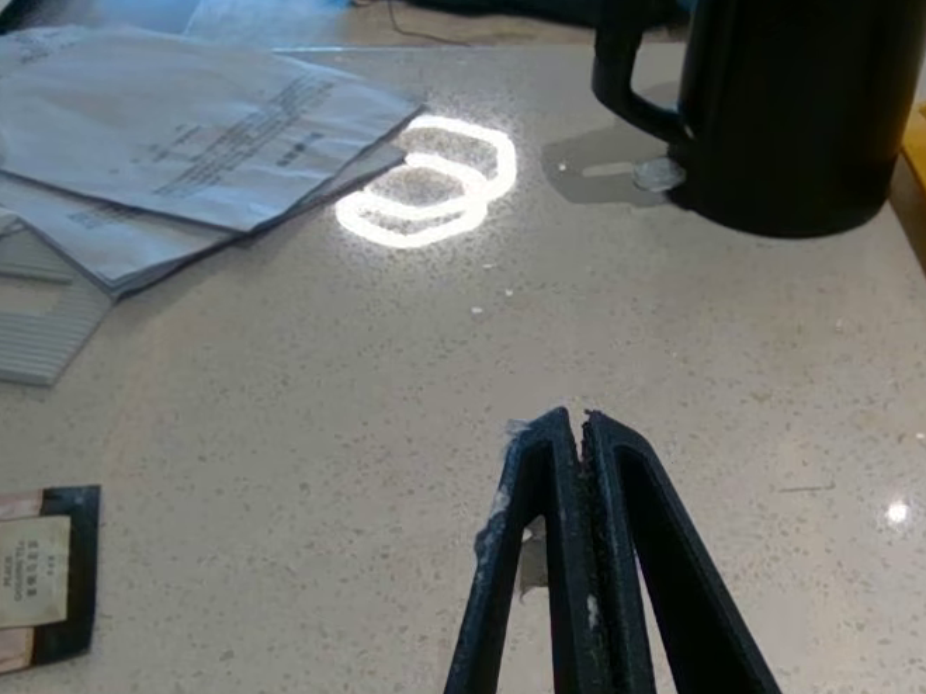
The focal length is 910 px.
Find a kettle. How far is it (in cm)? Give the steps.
Position in the image: (781, 128)
Opposite edges: (603, 103), (911, 103)
Span in pixels = 911 - 603 = 308 px
True span ~ 16.5 cm
Depth = focal length * true span / span in pixels = 910 * 16.5 / 308 = 48.8 cm
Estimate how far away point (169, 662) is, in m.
0.351
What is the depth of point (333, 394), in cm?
44.3
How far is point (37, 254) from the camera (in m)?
0.509
